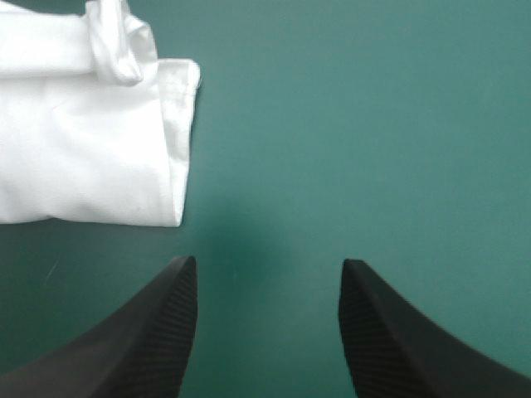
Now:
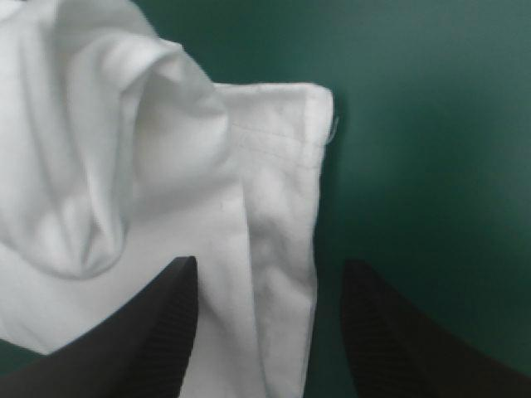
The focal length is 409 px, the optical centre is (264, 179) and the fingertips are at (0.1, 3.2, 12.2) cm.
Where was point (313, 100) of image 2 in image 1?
[191, 66]
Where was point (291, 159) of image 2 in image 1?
[180, 93]
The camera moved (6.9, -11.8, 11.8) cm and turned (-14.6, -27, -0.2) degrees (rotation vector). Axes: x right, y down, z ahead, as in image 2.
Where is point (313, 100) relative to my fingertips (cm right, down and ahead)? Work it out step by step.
Same point in image 1: (191, 66)
Lens distortion: small
Without the rotation = (191, 66) rotated by (14.6, 27, 0.2) degrees = (393, -65)
Disparity in y = -65 - 100 = -165 px
Pixels from centre = -65 - 179 = -244 px
Depth = (focal length * move down - pixels from centre * move ahead) / disparity = (409 * (-11.8) - (-244) * 11.8) / (-165) = (-4826.2 - (-2879.2)) / (-165) = -1947 / (-165) = 11.8 cm
Right of the camera = (x - centre x) * depth / focal length = (313 - 264) * 11.8 / 409 = 1.4 cm
Down from the camera = (y - centre y) * depth / focal length = (100 - 179) * 11.8 / 409 = -2.3 cm
From the fingertips = (right, down, depth) - fingertips = (1.4, -2.3, 11.8) - (0.1, 3.2, 12.2) = (1.3, -5.5, -0.4) cm
If I closed now, would that point be between the fingertips? no
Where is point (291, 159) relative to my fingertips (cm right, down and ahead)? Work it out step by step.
Same point in image 1: (180, 93)
Lens distortion: small
Without the rotation = (180, 93) rotated by (14.6, 27, 0.2) degrees = (380, -29)
Disparity in y = -29 - 159 = -188 px
Pixels from centre = -29 - 179 = -208 px
Depth = (focal length * move down - pixels from centre * move ahead) / disparity = (409 * (-11.8) - (-208) * 11.8) / (-188) = (-4826.2 - (-2454.4)) / (-188) = -2371.8 / (-188) = 12.6 cm
Right of the camera = (x - centre x) * depth / focal length = (291 - 264) * 12.6 / 409 = 0.8 cm
Down from the camera = (y - centre y) * depth / focal length = (159 - 179) * 12.6 / 409 = -0.6 cm
From the fingertips = (right, down, depth) - fingertips = (0.8, -0.6, 12.6) - (0.1, 3.2, 12.2) = (0.7, -3.8, 0.4) cm
If I closed now, would that point be between the fingertips? no
